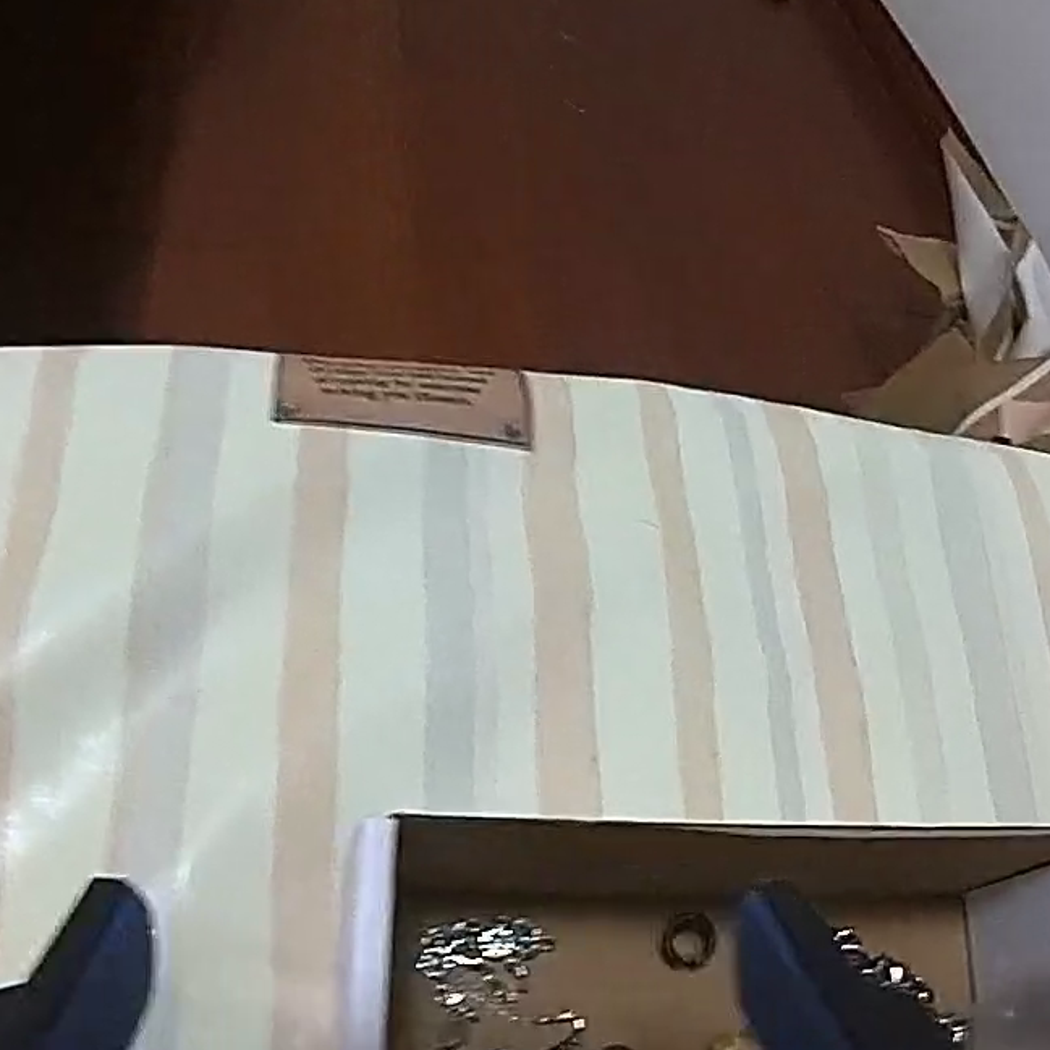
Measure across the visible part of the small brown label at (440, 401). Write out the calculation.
Actual size ≈ 7.5 cm
Edge pixels: (276, 382), (536, 412)
Apparent size = √((536 - 276)² + (412 - 382)²) = 262 px
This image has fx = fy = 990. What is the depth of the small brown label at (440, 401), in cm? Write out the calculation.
Depth = focal length · actual size / apparent size = 990 · 7.5 / 262 = 28.3 cm
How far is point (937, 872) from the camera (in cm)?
21.0
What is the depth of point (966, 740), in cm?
26.5
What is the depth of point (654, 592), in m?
0.27
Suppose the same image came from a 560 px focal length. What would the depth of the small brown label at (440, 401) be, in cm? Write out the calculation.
Depth = focal length · actual size / apparent size = 560 · 7.5 / 262 = 16.0 cm
